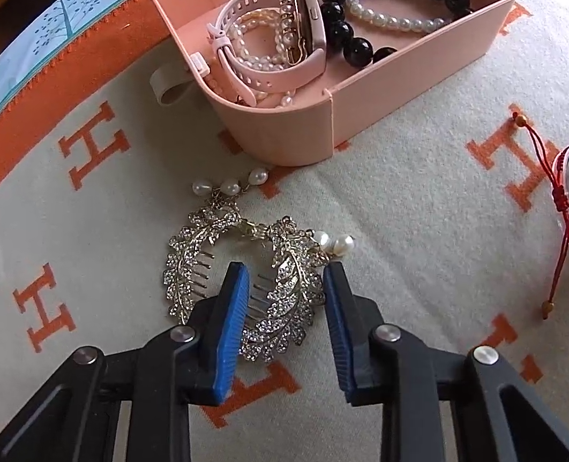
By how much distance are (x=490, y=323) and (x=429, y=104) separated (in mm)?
109

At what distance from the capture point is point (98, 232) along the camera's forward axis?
0.159 metres

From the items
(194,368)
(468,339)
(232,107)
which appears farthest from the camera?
(468,339)

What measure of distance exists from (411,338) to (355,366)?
1.6cm

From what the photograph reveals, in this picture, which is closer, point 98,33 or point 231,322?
point 231,322

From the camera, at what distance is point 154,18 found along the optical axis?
18.2 cm

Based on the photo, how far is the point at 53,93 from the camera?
187 mm

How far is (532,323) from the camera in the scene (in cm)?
11.8

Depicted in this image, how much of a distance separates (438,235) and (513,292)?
47 mm

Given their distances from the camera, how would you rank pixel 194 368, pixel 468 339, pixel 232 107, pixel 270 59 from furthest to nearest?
pixel 270 59 > pixel 468 339 > pixel 232 107 > pixel 194 368

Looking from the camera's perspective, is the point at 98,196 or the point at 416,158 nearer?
the point at 416,158

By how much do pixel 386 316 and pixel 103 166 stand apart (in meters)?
0.165

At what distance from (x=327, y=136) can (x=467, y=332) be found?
104 millimetres

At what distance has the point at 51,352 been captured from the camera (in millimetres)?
151

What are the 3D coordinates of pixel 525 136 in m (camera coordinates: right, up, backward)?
(0.126, 0.044, -0.132)

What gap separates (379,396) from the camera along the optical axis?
7.1cm

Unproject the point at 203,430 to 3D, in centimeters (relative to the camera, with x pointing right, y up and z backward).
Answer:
(-3.7, -9.7, -13.3)

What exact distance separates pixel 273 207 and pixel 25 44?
31.9 centimetres

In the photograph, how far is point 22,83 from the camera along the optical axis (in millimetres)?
202

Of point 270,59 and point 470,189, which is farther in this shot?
point 270,59

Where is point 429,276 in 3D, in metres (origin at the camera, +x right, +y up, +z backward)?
(0.062, -0.021, -0.131)

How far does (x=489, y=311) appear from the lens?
12.3 cm

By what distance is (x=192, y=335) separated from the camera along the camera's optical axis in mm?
82
